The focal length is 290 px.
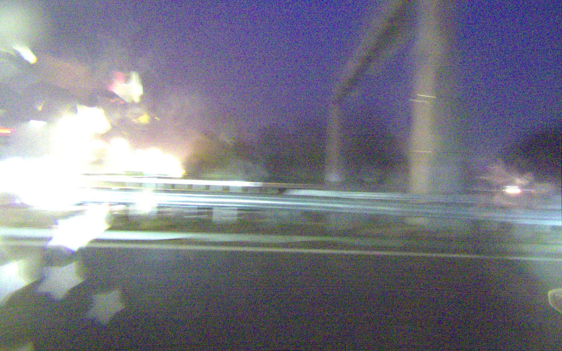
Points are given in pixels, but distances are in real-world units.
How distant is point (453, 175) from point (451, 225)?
1.14m

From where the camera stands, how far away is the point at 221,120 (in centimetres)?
3395

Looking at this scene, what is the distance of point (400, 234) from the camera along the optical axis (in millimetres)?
6178

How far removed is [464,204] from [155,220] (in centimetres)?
790

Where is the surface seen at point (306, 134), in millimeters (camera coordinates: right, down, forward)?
(2763, -4867, 33900)

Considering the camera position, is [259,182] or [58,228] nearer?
[58,228]

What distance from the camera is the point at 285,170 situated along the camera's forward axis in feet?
125

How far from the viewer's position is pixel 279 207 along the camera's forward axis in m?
6.59

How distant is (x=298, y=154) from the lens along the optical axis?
125 ft

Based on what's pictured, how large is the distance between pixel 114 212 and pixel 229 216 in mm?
3022

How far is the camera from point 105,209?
264 inches

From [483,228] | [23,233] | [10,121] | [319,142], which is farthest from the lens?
[319,142]

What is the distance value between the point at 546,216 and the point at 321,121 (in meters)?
24.9

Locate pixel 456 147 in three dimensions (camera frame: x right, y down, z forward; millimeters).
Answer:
(4106, -692, 6833)

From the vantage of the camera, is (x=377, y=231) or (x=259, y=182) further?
(x=259, y=182)

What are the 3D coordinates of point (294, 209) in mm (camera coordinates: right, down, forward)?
(272, 710, 6628)

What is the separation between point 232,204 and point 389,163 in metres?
24.4

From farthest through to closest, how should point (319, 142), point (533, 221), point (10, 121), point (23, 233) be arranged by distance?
point (319, 142) → point (10, 121) → point (533, 221) → point (23, 233)

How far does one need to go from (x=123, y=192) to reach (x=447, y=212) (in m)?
7.41

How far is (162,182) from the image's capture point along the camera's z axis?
20.9 m

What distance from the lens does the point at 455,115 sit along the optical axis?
22.5ft

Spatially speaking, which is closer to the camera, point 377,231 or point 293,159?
point 377,231

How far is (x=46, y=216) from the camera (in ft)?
22.2
